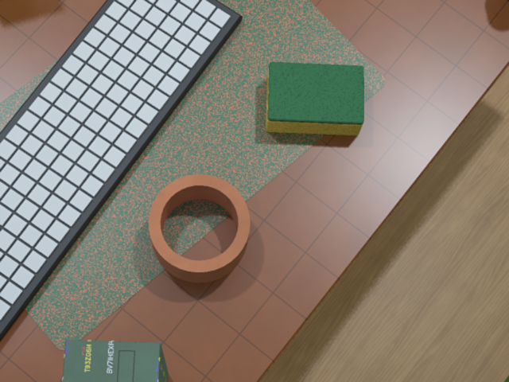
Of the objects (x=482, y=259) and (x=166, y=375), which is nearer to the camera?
(x=166, y=375)

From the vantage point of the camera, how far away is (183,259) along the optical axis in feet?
3.348

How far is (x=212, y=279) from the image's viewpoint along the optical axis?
1.059 m

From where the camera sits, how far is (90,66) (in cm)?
111.2

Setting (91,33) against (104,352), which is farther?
(91,33)

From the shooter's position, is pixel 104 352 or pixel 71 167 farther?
pixel 71 167

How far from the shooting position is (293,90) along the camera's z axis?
1.087m

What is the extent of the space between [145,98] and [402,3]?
0.304m

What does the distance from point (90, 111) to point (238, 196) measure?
7.25 inches

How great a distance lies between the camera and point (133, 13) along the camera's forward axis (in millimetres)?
1132

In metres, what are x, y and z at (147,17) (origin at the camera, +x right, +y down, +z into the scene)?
(-0.114, -0.185, 1.128)

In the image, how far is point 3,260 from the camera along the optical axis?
3.426 ft

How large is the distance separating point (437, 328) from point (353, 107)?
29.68 inches

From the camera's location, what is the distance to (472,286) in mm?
1765

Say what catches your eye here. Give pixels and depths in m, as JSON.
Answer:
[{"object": "sponge", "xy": [315, 99], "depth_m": 1.085}]

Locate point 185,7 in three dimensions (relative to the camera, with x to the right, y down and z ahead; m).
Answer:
(-0.073, -0.196, 1.133)

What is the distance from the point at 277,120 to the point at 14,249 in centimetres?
29.2

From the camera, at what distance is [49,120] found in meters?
1.089
